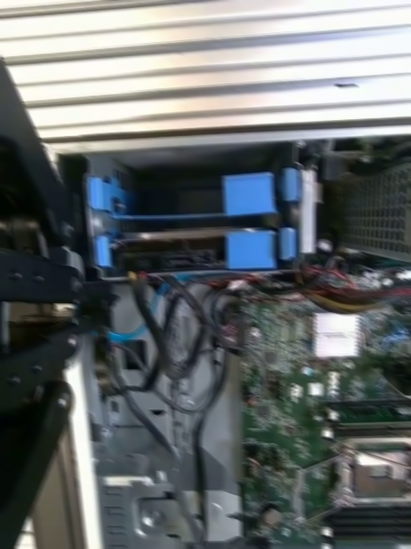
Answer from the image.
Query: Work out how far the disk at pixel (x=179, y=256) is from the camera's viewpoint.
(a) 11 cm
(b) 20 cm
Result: b
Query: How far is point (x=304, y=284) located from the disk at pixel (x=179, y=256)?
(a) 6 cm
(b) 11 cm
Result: b
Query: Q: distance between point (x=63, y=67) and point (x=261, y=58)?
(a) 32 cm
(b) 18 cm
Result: b
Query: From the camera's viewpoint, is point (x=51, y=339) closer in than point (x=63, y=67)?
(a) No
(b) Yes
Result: b
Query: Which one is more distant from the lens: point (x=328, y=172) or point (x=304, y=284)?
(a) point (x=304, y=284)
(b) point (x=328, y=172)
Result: a
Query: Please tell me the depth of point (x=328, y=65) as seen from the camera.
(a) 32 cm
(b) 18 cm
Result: a
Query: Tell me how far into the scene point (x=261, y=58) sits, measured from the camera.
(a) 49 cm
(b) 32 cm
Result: b
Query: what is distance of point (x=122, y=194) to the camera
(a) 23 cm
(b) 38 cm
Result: a
